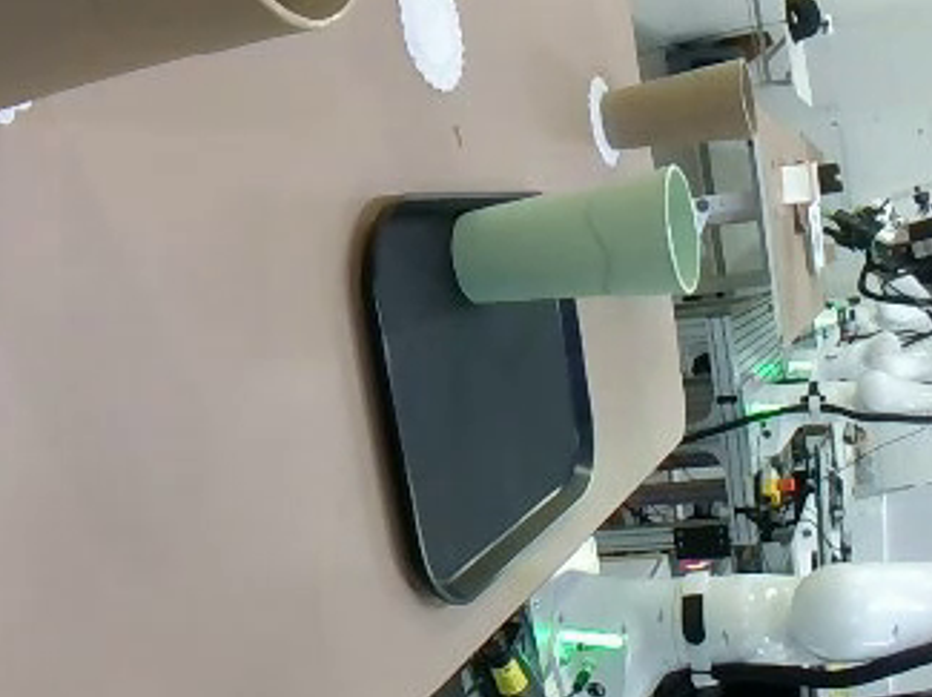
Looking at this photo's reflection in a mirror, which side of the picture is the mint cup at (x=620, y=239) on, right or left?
left
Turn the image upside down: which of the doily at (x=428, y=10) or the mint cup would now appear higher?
the mint cup
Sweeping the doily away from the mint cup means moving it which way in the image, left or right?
left
